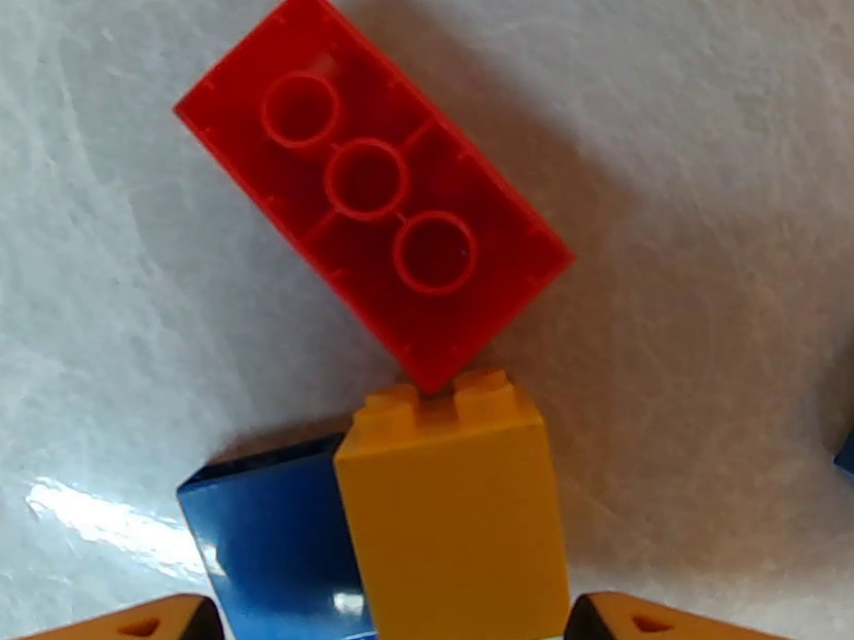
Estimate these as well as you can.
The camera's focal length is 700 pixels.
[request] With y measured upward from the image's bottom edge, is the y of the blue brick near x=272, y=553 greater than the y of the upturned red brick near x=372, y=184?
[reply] no
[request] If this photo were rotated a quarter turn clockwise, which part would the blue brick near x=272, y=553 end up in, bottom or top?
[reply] top
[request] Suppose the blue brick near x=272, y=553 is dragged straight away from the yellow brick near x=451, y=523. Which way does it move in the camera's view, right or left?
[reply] left
